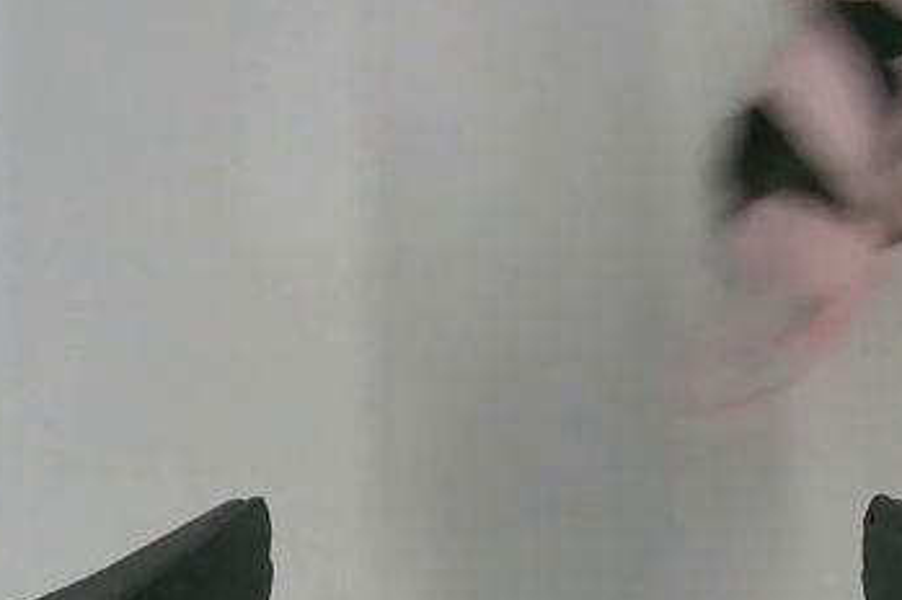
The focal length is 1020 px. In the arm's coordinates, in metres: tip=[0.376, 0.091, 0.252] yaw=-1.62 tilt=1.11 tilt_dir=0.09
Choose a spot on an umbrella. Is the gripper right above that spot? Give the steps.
Umbrella: at (872, 104)
Where the gripper would land: (754, 580)
Gap right in the picture: about 0.052 m
Gap up in the picture: about 0.156 m
Picture right, in the arm's axes = (cos(yaw), sin(yaw)) = (cos(-1.62), sin(-1.62)) = (-0.049, -0.999)
Picture up, in the arm's axes = (-sin(yaw), cos(yaw)) = (0.999, -0.049)
Move = gap right * picture right + gap up * picture up = 0.052 * (-0.049, -0.999) + 0.156 * (0.999, -0.049) = (0.153, -0.060) m
Goal = tip + move = (0.376, 0.091) + (0.153, -0.060) = (0.529, 0.031) m
Distance to move = sqrt(0.153^2 + (-0.060)^2) = 0.164 m
Lined up (within 0.02 m)? 0.164 >= 0.02, so no
